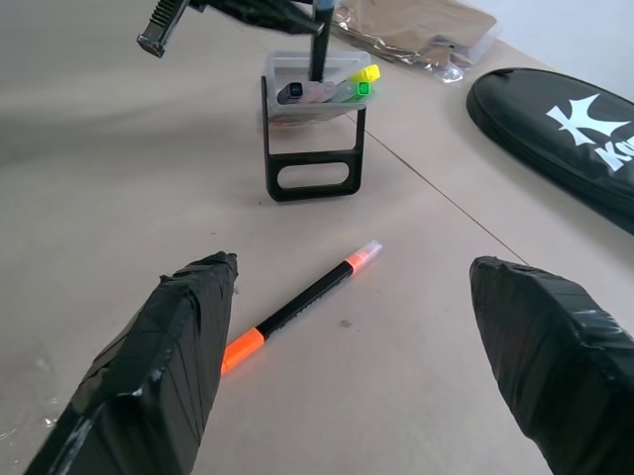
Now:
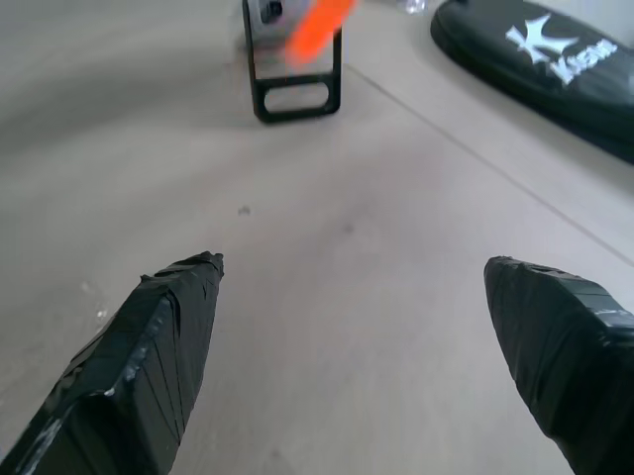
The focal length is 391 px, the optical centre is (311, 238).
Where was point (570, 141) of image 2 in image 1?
[617, 236]
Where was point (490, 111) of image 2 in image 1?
[526, 196]
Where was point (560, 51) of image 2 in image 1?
[608, 135]
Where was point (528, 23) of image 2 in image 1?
[573, 103]
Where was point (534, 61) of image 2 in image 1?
[577, 144]
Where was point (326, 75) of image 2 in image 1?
[347, 154]
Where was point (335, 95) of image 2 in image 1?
[356, 174]
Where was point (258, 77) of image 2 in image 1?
[272, 153]
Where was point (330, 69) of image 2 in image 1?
[352, 148]
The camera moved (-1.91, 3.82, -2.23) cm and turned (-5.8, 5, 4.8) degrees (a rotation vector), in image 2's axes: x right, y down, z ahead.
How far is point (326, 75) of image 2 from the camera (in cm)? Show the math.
Same point in image 1: (347, 154)
Lens distortion: small
Corrected for the turn = (347, 154) rotated by (5.8, -5, -4.8) degrees = (304, 111)
Parallax in y = 111 - 75 = 36 px
Pixels from centre = 111 - 238 = -127 px
Depth = (focal length * move down - pixels from centre * move ahead) / parallax = (391 * 3.82 - (-127) * (-2.23)) / 36 = (1493.62 - 283.21) / 36 = 1210.41 / 36 = 33.6 cm
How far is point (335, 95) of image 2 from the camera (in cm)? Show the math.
Same point in image 1: (356, 174)
Lens distortion: small
Corrected for the turn = (356, 174) rotated by (5.8, -5, -4.8) degrees = (315, 131)
Parallax in y = 131 - 95 = 36 px
Pixels from centre = 131 - 238 = -107 px
Depth = (focal length * move down - pixels from centre * move ahead) / parallax = (391 * 3.82 - (-107) * (-2.23)) / 36 = (1493.62 - 238.61) / 36 = 1255.01 / 36 = 34.9 cm
